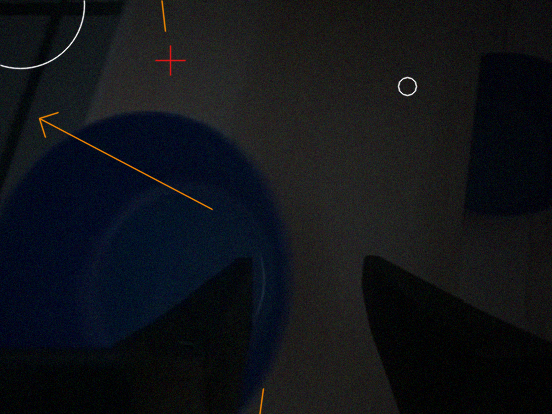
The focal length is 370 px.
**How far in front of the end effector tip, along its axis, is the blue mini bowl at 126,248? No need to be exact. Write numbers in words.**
five centimetres

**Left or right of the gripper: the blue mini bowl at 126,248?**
left

